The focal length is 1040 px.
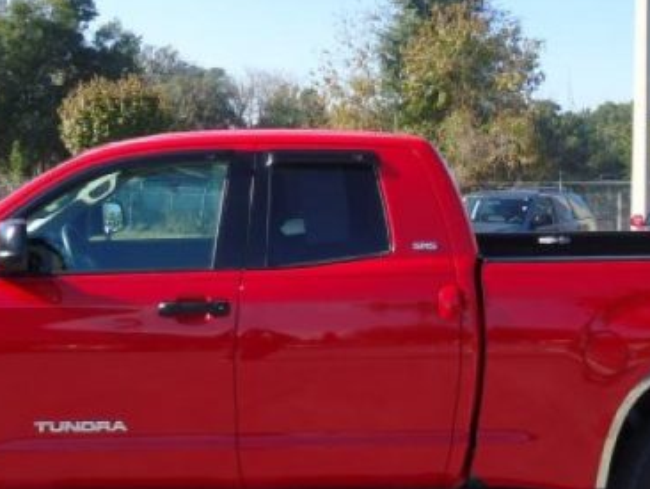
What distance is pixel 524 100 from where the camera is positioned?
30.4m

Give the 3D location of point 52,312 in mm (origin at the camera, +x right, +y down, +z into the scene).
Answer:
(-1119, 274, 4287)

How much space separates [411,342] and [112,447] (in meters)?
1.30

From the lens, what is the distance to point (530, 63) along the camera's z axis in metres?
30.7

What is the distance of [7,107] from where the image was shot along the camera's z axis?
139ft

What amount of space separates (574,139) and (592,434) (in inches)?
1468

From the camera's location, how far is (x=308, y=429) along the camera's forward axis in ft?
14.3

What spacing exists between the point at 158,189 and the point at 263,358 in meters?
0.96

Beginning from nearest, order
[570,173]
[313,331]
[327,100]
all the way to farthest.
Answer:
[313,331] → [327,100] → [570,173]

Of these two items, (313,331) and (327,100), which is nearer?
(313,331)

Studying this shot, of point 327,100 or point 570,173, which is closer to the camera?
point 327,100

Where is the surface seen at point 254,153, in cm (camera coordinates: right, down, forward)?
(-31, -41, 462)

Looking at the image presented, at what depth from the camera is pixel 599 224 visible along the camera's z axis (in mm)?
28220

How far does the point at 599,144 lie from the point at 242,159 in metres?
51.4

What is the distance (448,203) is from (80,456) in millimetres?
1881

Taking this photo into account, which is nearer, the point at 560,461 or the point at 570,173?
the point at 560,461

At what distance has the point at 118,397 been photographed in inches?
170

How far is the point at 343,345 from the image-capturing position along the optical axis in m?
4.31

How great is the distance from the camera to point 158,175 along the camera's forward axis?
15.2ft

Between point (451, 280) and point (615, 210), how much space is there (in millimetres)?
25459

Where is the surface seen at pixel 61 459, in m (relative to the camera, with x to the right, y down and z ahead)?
(-1.09, 0.88, 4.34)

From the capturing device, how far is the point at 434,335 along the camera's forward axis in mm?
4331

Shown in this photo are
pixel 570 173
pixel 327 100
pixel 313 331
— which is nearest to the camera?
pixel 313 331
